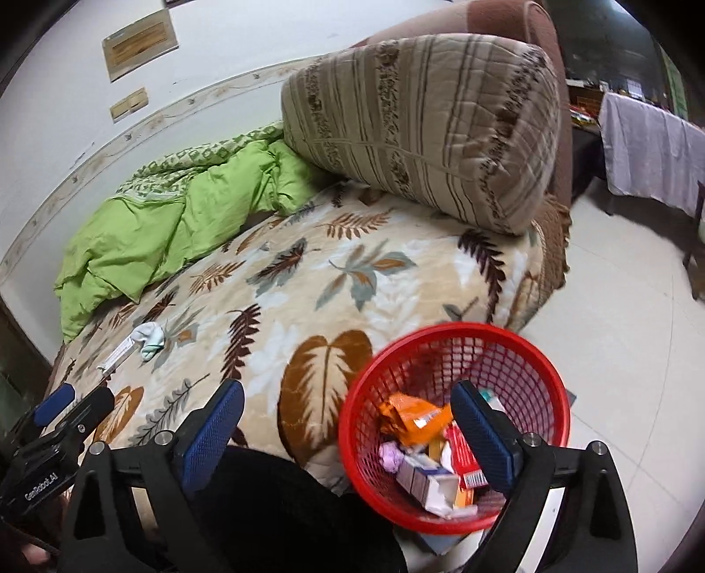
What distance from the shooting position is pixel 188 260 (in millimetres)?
714

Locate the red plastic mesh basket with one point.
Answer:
(458,347)

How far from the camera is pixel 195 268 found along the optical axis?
0.67m

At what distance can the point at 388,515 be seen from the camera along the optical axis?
15.3 centimetres

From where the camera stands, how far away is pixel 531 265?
0.39 meters

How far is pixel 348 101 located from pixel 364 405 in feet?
1.94

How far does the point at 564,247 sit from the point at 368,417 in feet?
1.76

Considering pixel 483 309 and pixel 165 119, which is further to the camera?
pixel 165 119

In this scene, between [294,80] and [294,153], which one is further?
[294,153]

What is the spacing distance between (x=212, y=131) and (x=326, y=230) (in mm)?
797

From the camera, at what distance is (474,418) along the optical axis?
0.09 m

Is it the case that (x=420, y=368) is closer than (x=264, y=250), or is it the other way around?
(x=420, y=368)

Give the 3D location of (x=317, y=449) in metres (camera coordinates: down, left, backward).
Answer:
(0.160, 0.034, -0.268)

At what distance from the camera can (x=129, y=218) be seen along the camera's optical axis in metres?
0.62

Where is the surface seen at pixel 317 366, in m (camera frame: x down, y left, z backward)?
(0.071, 0.033, -0.300)

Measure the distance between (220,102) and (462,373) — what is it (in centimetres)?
124.3

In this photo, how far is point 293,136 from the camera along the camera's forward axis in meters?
0.71

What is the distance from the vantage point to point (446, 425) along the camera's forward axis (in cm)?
25.1
